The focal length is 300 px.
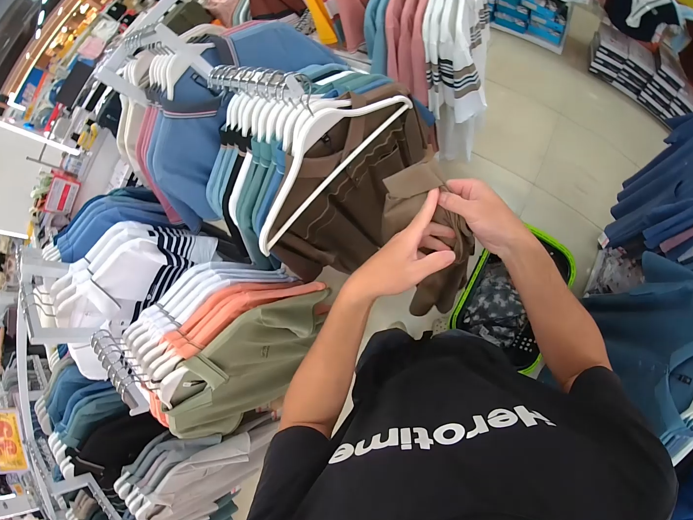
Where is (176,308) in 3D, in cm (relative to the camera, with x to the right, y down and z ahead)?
(-35.9, 9.3, 55.3)

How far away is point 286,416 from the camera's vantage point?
14.75 inches

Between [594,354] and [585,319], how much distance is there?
0.167 feet

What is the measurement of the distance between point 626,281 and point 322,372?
1.550 meters

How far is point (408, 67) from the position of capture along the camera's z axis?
0.695 metres

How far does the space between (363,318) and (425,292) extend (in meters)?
0.195

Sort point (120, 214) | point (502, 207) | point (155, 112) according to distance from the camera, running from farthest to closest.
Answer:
point (120, 214) → point (155, 112) → point (502, 207)

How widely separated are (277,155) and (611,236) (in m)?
1.243

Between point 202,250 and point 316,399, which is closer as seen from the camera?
point 316,399

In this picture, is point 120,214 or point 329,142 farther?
point 120,214

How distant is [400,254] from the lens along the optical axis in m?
0.361

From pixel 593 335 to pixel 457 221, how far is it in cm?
25.0

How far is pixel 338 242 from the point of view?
0.770m

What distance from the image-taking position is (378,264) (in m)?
0.362

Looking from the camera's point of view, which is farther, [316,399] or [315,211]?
[315,211]

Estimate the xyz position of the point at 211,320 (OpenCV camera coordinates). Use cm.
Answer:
(-26.3, 11.2, 53.4)

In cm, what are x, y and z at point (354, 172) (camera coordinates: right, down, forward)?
(1.6, -18.8, 62.6)

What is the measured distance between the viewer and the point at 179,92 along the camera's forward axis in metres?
0.434

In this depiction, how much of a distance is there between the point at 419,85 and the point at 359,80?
11.47 inches

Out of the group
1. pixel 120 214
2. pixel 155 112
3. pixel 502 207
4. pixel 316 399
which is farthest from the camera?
pixel 120 214

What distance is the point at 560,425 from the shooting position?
0.204 metres

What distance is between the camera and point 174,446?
0.620 metres

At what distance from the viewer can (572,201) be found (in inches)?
50.69
